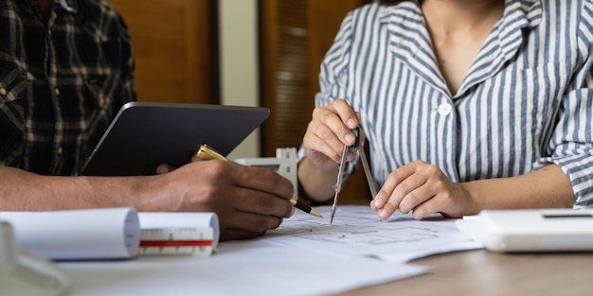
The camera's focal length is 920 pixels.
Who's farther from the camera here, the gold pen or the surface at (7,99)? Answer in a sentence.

The surface at (7,99) is the farther one.

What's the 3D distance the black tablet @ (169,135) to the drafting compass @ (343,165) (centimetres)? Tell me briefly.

About 19.4 centimeters, straight-line.

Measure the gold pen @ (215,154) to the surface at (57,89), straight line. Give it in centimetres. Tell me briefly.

~39.3 centimeters

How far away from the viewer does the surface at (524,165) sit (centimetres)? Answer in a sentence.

I'd say 119.7 centimeters.

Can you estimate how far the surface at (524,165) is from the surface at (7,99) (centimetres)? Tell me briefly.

About 66.7 centimeters.

